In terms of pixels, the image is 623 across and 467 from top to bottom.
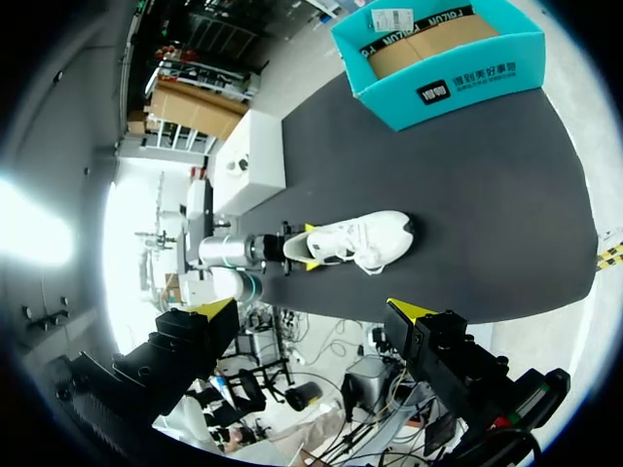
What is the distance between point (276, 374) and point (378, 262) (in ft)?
7.606

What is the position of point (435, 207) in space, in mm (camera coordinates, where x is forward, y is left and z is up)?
(337, -230, 40)

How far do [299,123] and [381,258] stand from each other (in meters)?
0.539

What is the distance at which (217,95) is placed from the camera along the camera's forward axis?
8.768ft

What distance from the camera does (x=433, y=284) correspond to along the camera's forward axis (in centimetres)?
33.2

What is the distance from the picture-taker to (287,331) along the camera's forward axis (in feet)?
6.192

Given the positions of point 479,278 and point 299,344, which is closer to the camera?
point 479,278

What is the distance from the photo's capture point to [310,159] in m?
0.599

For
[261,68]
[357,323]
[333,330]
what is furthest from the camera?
[261,68]

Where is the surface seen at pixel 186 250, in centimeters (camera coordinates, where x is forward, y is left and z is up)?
(231.2, 164.5, -27.7)

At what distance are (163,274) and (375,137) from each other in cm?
447.2

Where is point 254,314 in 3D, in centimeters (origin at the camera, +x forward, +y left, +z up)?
(217.7, 67.7, -99.0)

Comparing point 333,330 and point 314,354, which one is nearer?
point 333,330

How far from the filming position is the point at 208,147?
424.4 cm

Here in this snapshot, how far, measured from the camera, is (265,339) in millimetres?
1839

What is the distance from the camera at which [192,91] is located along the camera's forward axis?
93.23 inches

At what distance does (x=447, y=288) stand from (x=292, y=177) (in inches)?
21.45

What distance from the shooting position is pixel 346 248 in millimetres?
391

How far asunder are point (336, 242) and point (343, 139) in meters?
0.288

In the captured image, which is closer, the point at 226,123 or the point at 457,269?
the point at 457,269

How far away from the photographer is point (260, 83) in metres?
2.850

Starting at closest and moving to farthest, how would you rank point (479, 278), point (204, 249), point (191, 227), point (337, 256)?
1. point (479, 278)
2. point (337, 256)
3. point (204, 249)
4. point (191, 227)

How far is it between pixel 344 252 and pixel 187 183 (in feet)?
17.196
